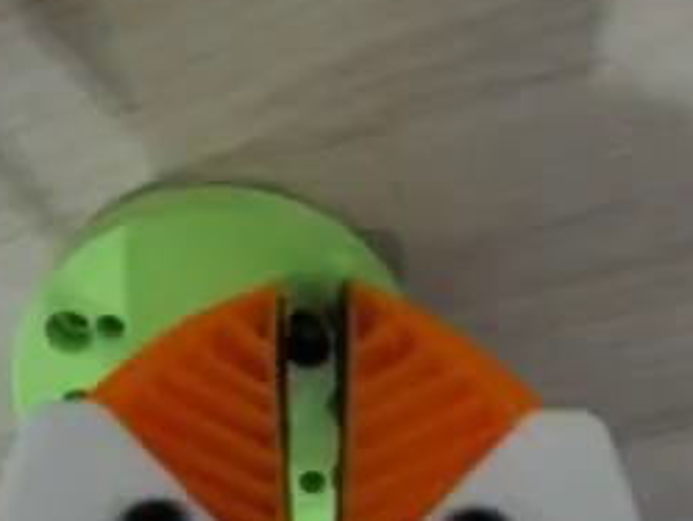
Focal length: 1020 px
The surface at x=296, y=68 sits 0.204 metres from the camera.
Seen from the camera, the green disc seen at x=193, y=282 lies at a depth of 0.215 metres.
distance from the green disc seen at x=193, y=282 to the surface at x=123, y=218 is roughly 0.020 metres
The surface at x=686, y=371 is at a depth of 0.235 metres.
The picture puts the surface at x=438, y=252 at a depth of 0.222 metres.
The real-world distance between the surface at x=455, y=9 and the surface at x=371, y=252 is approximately 0.051 metres.
